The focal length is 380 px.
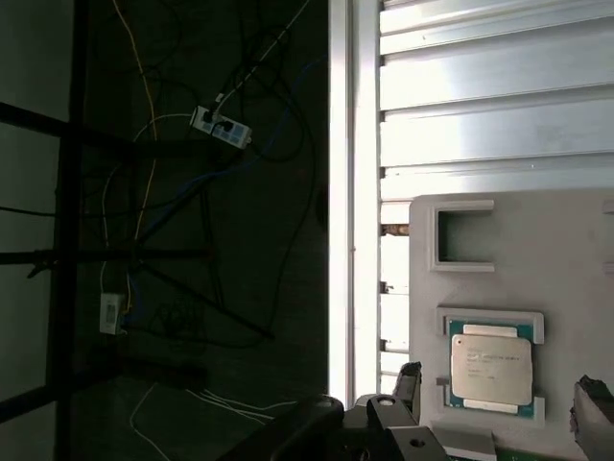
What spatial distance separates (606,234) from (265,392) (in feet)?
3.351

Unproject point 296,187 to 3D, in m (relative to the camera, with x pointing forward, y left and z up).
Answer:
(1.056, 0.023, 0.139)

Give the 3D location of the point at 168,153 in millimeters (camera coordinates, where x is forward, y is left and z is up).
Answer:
(1214, 438, 271)

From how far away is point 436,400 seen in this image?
0.219m

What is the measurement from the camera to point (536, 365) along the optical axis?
0.205m

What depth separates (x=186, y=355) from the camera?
118.0 centimetres

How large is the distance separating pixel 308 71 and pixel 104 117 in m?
0.768

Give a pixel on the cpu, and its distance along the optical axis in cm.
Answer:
(491,365), 20.3 cm

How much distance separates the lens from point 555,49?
8.42 inches

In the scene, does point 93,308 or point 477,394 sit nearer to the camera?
point 477,394

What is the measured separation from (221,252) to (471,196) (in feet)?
3.225

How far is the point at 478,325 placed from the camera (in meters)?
0.208

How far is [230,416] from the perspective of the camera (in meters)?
1.112

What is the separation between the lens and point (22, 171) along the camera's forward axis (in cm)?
112.0

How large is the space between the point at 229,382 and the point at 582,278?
1074mm

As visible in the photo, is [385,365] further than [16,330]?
No

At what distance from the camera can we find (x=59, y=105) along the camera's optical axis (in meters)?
1.247
